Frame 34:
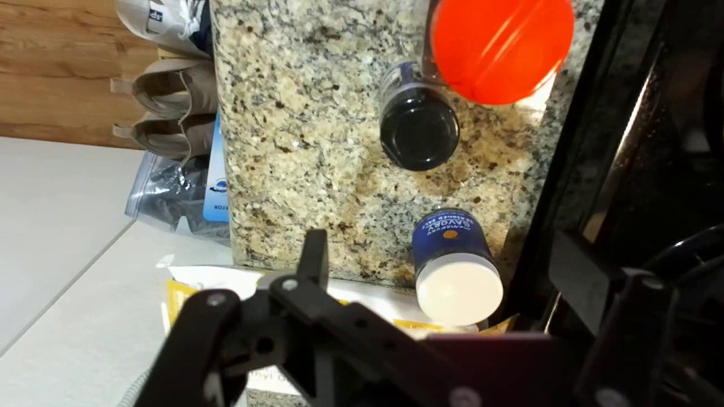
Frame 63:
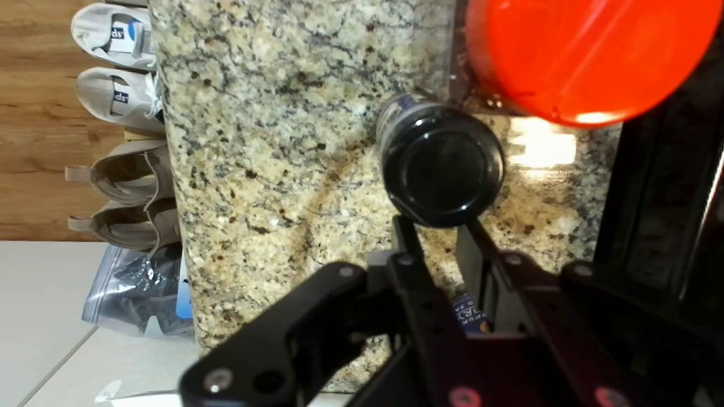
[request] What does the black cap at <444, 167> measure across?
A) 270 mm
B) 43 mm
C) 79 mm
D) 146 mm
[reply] B
